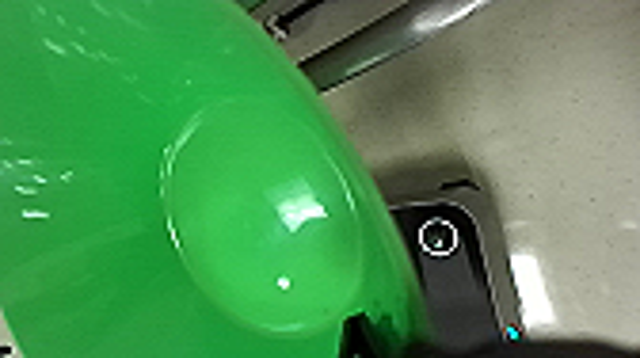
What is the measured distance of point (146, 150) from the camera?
191 mm

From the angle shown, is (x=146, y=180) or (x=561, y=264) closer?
(x=146, y=180)

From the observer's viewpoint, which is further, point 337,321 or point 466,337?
point 466,337

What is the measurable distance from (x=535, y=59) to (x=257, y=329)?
2.534 feet

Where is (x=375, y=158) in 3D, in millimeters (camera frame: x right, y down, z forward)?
(139, -52, 857)

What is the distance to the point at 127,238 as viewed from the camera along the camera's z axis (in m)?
0.195

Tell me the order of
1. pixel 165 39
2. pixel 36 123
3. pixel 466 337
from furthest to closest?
pixel 466 337, pixel 36 123, pixel 165 39

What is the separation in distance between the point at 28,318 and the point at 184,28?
176 mm

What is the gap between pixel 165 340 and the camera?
0.188 m

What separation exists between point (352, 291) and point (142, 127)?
0.139m

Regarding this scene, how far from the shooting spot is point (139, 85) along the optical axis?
0.168m

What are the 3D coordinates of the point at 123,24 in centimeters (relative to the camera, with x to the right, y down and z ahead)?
(-8.0, -6.4, 14.1)

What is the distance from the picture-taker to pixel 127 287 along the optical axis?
0.636 ft

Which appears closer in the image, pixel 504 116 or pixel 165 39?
pixel 165 39

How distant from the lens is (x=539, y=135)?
2.297ft

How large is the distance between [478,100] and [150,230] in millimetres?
736

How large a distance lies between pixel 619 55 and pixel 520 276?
18.18 inches

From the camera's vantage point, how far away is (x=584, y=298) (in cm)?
65.9

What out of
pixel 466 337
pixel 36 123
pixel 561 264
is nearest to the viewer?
pixel 36 123

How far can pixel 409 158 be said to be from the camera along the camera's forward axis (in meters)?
0.816

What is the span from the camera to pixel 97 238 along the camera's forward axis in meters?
0.191

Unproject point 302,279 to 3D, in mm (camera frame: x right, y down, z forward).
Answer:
(-9, 54, 182)
